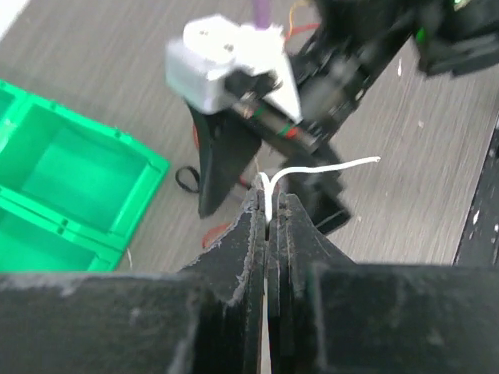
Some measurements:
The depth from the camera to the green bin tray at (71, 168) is 56.9 centimetres.
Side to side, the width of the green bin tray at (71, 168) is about 12.0 centimetres.
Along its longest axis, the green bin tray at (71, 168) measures 18.1 centimetres.
